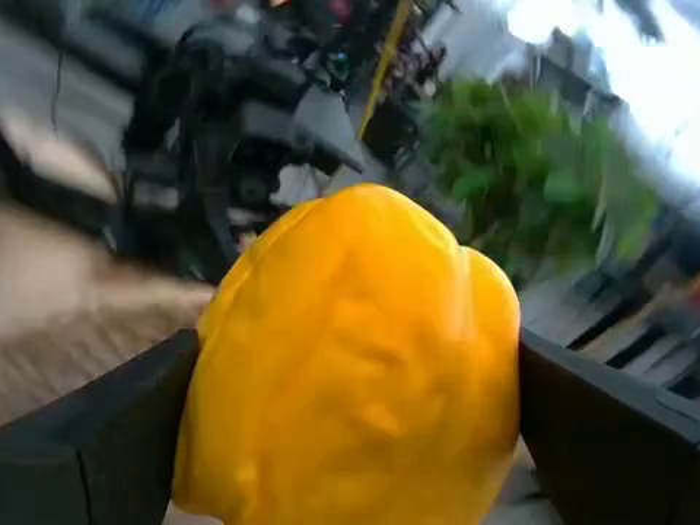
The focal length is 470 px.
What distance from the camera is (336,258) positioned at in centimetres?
8.9

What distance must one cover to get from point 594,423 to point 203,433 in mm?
67

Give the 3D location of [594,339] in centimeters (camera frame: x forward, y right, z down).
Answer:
(306.1, 151.8, 47.9)

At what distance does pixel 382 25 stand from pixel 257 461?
113.5 centimetres

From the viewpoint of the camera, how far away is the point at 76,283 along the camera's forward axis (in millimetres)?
460

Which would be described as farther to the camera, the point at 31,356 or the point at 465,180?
the point at 465,180

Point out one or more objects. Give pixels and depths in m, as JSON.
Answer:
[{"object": "yellow pepper", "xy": [352, 358], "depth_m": 0.085}]

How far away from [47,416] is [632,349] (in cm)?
341.5

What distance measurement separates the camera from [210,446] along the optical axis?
8.3 cm

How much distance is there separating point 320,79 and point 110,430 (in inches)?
49.38

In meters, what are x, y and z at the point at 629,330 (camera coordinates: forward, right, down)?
(2.964, 1.673, 0.409)

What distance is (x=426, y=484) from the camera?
0.090 m

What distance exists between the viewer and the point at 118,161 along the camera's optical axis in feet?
2.150

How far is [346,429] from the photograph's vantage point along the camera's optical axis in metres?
0.083

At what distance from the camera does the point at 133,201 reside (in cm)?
34.7

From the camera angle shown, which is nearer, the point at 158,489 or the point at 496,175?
the point at 158,489

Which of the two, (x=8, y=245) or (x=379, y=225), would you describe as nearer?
(x=379, y=225)

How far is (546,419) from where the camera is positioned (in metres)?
0.092
